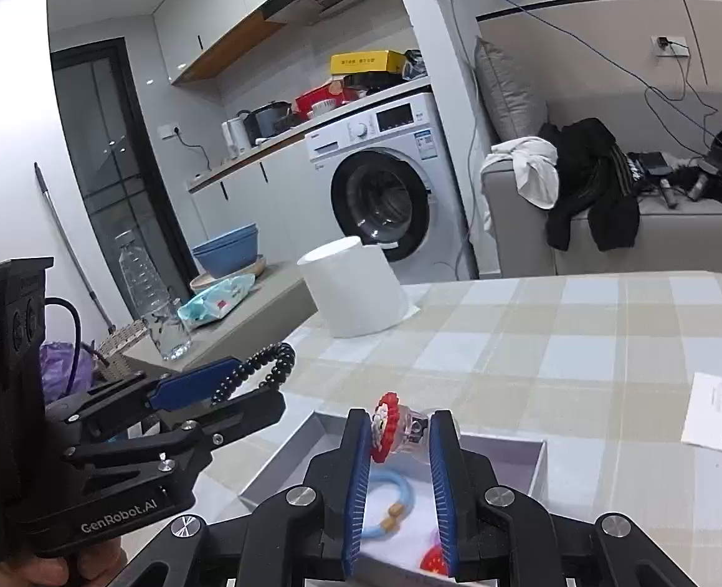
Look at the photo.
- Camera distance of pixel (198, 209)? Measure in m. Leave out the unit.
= 2.327
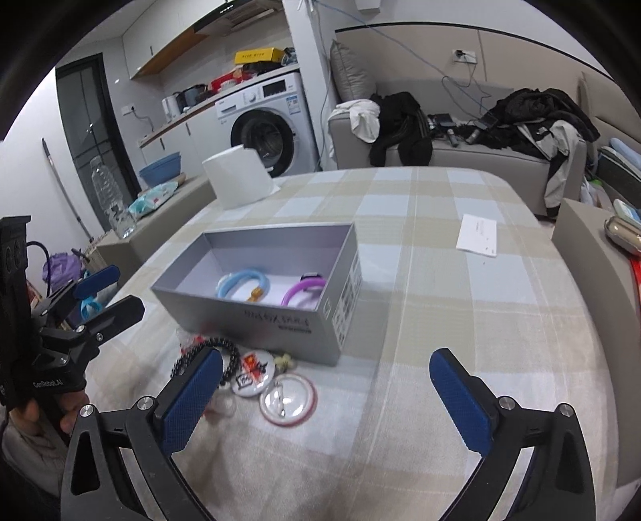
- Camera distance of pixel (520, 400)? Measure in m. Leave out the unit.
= 0.116
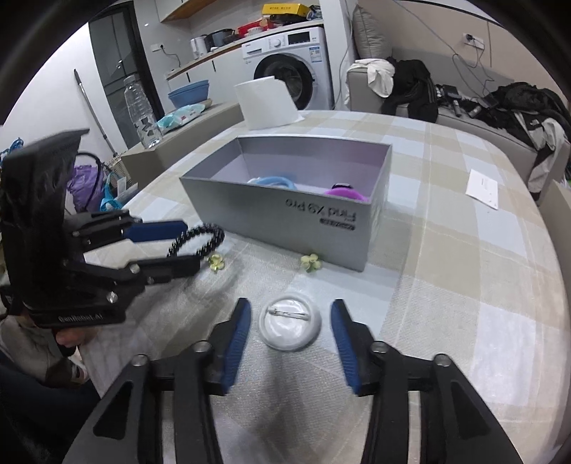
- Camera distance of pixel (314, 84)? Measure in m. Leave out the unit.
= 1.065
